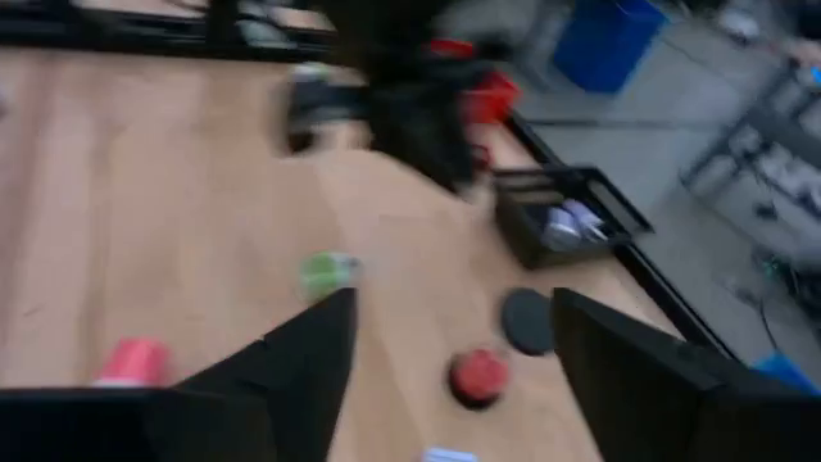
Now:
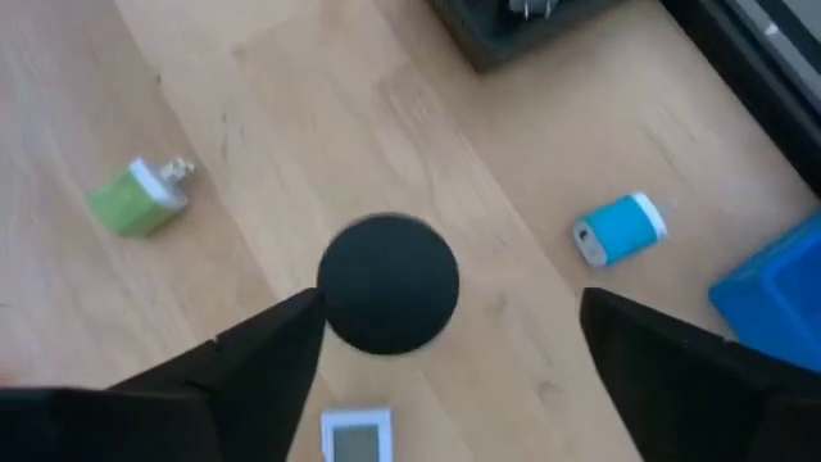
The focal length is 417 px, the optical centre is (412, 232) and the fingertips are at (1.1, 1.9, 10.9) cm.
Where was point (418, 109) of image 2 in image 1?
[491, 277]
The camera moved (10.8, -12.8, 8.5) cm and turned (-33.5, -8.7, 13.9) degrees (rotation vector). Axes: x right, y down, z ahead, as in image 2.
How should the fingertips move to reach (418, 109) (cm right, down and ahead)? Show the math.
Match in image 1: (491, 277)
Lens distortion: small
Without the rotation = (491, 277) rotated by (33.5, 8.7, -13.9) degrees = (553, -21)
Disparity in x = 553 - 418 = 135 px
Pixels from centre = 553 - 412 = 141 px
Depth = (focal length * move right - pixels from centre * move ahead) / disparity = (417 * 10.8 - 141 * 8.5) / 135 = (4503.6 - 1198.5) / 135 = 3305.1 / 135 = 24.5 cm
Right of the camera = (x - centre x) * depth / focal length = (418 - 412) * 24.5 / 417 = 0.4 cm
Down from the camera = (y - centre y) * depth / focal length = (109 - 232) * 24.5 / 417 = -7.2 cm
From the fingertips = (right, down, depth) - fingertips = (0.4, -7.2, 24.5) - (1.1, 1.9, 10.9) = (-0.7, -9.1, 13.6) cm
Would the fingertips close on that exact spot? no
